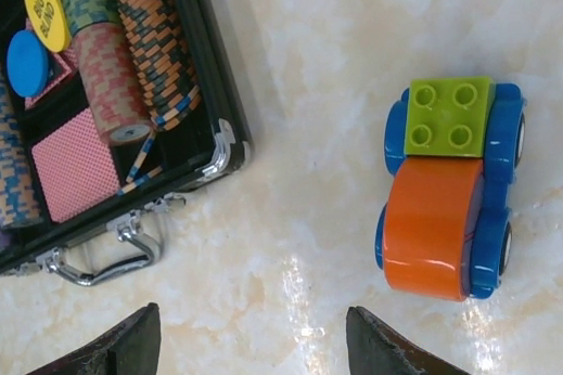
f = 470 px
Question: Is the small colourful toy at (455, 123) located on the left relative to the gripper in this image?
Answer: Nope.

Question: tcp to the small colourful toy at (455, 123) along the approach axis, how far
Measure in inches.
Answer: 3.3

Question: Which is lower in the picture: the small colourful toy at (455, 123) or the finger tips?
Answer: The finger tips.

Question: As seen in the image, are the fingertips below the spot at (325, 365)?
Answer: Nope.

